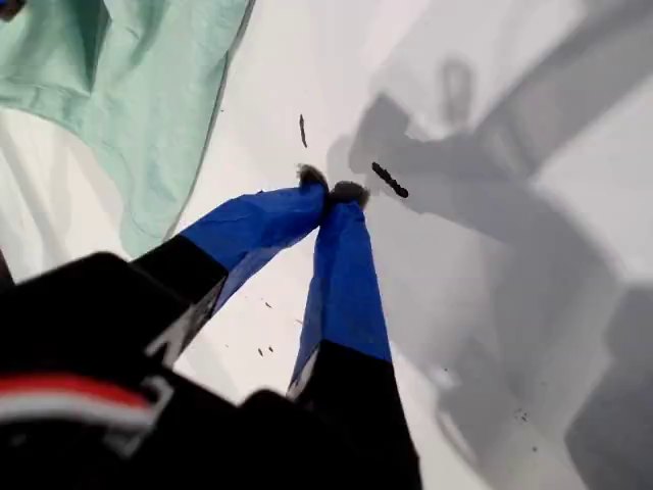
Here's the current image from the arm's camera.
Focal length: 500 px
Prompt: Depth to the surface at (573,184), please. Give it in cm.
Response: 12.9

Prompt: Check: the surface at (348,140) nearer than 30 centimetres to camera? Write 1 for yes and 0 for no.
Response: 1

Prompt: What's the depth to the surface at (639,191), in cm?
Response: 12.0

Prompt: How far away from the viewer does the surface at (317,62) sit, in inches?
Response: 6.8

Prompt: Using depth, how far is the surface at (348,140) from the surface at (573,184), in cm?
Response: 7.4

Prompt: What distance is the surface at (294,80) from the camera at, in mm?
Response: 182

